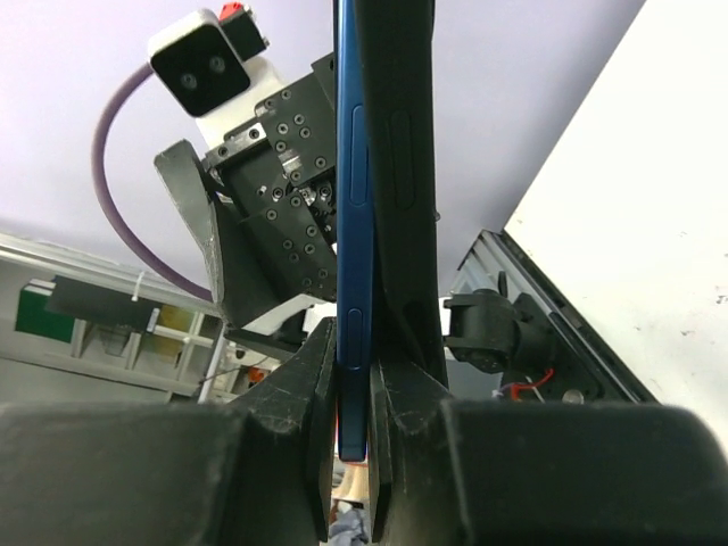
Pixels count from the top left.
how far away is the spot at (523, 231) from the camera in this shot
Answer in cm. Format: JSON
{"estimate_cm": 70.1}
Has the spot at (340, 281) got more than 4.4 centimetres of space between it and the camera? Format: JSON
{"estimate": true}
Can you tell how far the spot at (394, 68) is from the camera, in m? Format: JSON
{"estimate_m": 0.074}
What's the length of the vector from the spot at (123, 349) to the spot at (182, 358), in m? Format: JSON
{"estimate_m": 0.364}
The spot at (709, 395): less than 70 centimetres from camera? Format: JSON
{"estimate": true}
